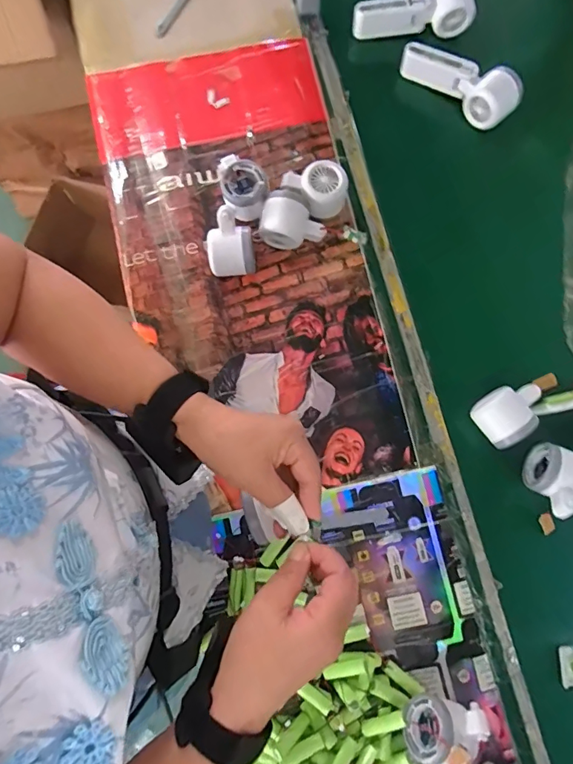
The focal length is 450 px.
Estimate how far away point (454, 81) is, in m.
0.604
